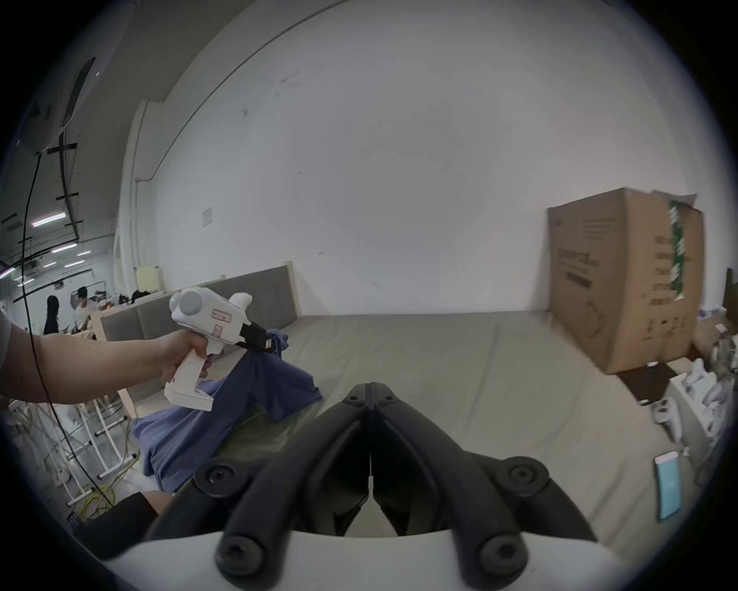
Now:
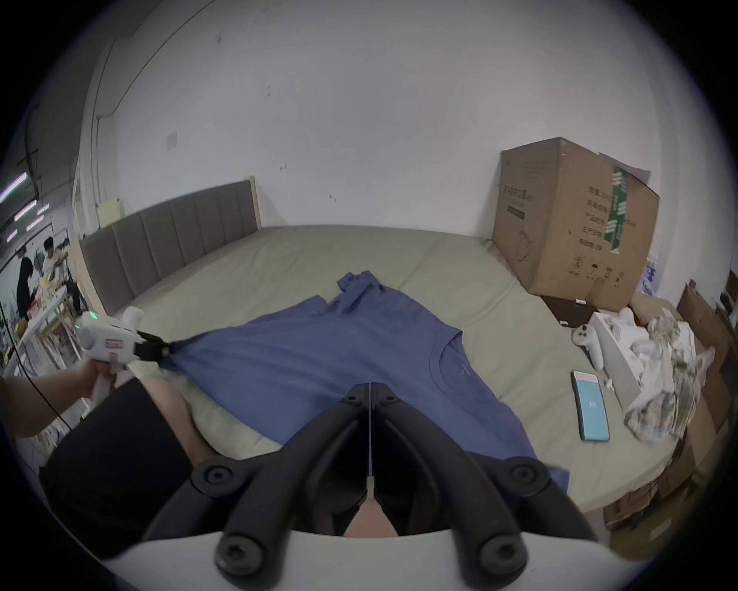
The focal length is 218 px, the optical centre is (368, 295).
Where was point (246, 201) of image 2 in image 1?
[284, 288]
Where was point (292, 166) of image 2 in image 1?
[330, 252]
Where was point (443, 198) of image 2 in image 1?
[496, 273]
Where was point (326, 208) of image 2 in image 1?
[371, 295]
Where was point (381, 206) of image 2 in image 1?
[430, 289]
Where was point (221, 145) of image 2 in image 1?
[254, 227]
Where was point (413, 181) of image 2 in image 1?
[462, 259]
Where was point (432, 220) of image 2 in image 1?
[487, 298]
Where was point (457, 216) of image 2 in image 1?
[512, 289]
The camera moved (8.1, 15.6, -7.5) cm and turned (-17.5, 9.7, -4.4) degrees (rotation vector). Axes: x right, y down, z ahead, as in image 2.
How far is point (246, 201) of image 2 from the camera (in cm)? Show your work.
Same point in image 1: (284, 288)
Lens distortion: too large to triangulate
Depth by eye ≈ 122.8 cm
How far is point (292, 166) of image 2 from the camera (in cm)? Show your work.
Same point in image 1: (330, 252)
Lens distortion: too large to triangulate
Depth by eye ≈ 116.6 cm
